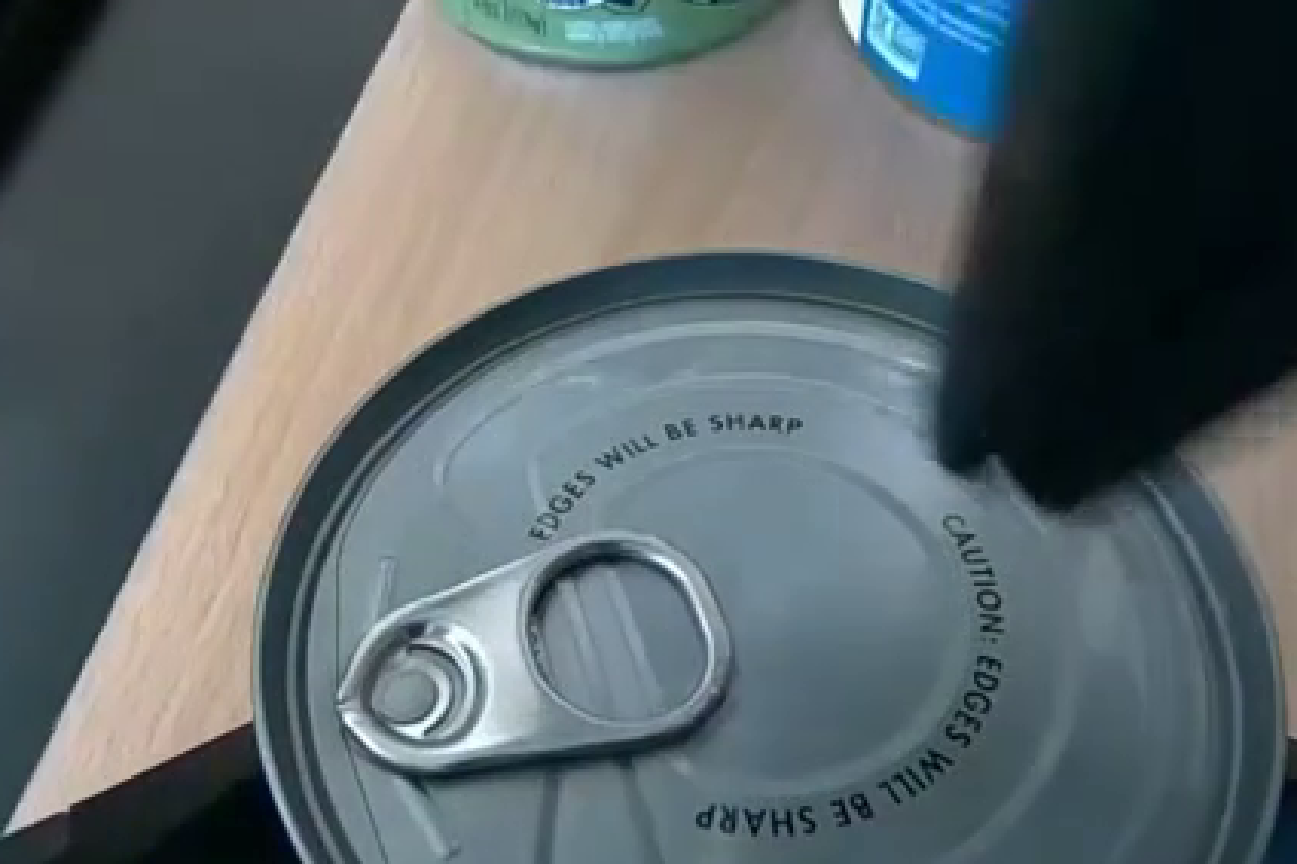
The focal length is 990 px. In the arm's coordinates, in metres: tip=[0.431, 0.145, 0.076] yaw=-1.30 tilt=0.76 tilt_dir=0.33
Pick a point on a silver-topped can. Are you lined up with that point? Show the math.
Silver-topped can: at (767, 773)
Going straight down, the gripper lands at: (743, 727)
Offset right in the picture ≈ 0.000 m
Offset up in the picture ≈ -0.010 m
Picture right, in the arm's axes = (cos(yaw), sin(yaw)) = (cos(-1.30), sin(-1.30)) = (0.267, -0.964)
Picture up, in the arm's axes = (-sin(yaw), cos(yaw)) = (0.964, 0.267)
Move = offset right * picture right + offset up * picture up = 0.000 * (0.267, -0.964) + (-0.010) * (0.964, 0.267) = (-0.010, -0.003) m
New position = tip + move = (0.431, 0.145) + (-0.010, -0.003) = (0.421, 0.142) m
Distance to move = sqrt((-0.010)^2 + (-0.003)^2) = 0.010 m
Lined up (within 0.02 m)? 0.010 < 0.02, so yes
